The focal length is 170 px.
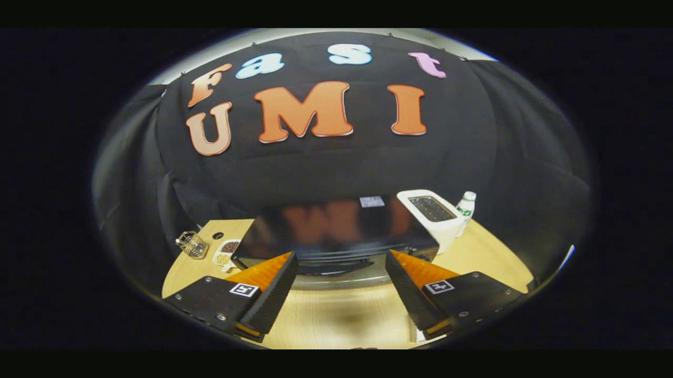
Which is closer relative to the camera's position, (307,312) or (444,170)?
(307,312)

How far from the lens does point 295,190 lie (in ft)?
2.339

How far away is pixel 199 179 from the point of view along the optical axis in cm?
67.5

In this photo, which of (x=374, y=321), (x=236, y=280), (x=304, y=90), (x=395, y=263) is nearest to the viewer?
(x=236, y=280)

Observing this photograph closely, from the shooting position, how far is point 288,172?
0.673 metres

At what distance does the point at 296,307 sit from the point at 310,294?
5.6 cm

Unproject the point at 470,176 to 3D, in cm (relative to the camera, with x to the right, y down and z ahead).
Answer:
(66.8, -11.7, 69.6)

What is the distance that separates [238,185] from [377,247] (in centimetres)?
69.6

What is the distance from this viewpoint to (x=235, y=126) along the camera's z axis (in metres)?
0.564

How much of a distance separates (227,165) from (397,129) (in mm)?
743

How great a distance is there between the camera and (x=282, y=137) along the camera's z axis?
60.1 centimetres

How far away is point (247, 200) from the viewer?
73.4 cm

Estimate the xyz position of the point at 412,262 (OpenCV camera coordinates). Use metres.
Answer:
(0.056, 0.059, 0.117)

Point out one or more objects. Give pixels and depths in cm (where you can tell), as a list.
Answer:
- white slot toaster (434, 216)
- grey metal strip (336, 279): 34.4 cm
- white bottle (466, 206)
- small white dish (224, 257): 45.0 cm
- black toaster oven (336, 229): 33.1 cm
- round wooden table (336, 315): 29.1 cm

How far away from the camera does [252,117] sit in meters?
0.553

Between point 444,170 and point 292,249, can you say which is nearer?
point 292,249

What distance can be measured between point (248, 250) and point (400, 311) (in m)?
0.357

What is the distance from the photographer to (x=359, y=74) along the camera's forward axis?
1.607 ft
